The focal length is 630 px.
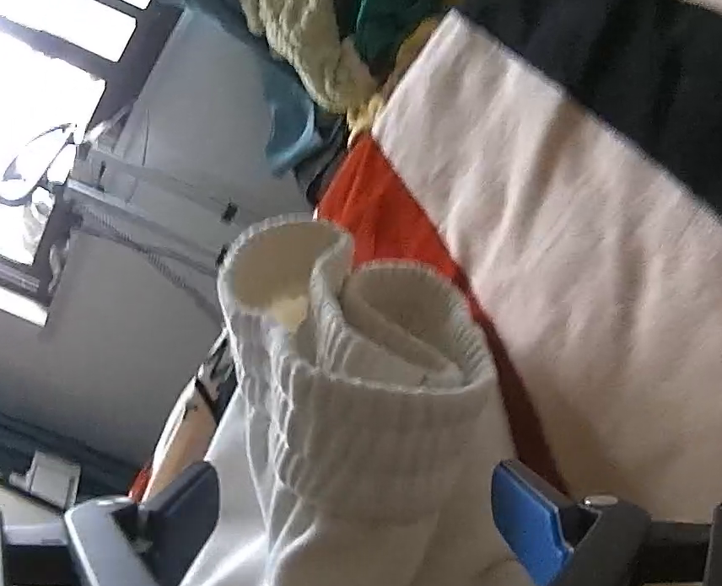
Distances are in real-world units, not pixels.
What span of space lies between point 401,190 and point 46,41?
4.993 ft

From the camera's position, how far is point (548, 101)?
1.082 feet

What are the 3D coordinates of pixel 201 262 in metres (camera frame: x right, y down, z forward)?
(-0.411, -0.081, 1.573)

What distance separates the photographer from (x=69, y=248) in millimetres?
1691

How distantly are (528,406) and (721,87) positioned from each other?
17.1 centimetres

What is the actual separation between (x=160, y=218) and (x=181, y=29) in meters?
0.499

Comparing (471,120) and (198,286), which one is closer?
(471,120)

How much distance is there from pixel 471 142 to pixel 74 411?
1938mm

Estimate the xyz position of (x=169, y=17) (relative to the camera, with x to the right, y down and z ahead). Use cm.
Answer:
(-49.6, -72.8, 146.9)

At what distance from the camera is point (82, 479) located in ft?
6.223

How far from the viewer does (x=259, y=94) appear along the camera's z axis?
1.517 metres

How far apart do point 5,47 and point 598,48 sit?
5.661ft

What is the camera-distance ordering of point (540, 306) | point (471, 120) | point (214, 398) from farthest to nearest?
point (214, 398), point (471, 120), point (540, 306)

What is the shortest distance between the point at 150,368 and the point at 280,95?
982 mm

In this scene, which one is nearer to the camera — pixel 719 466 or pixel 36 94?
pixel 719 466

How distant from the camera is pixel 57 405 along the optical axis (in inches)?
75.69

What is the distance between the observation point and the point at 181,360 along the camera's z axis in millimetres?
1886

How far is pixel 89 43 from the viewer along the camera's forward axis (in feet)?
5.012

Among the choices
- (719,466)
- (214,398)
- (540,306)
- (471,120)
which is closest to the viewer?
(719,466)

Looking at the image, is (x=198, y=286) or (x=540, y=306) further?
(x=198, y=286)

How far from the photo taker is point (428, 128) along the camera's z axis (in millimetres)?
430

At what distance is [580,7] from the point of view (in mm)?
331

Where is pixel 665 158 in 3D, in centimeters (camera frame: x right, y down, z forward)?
(13.6, -6.2, 25.2)
